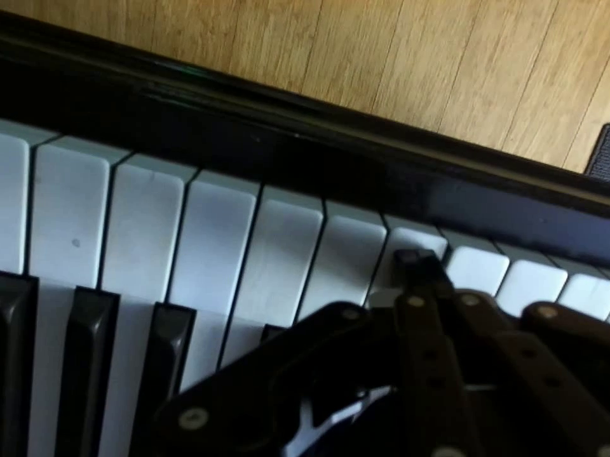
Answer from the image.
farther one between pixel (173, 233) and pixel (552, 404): pixel (173, 233)
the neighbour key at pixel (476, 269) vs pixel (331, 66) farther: pixel (331, 66)
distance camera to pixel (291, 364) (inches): 3.9
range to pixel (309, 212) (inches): 6.1
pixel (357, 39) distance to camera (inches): 31.5
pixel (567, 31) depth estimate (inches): 30.9
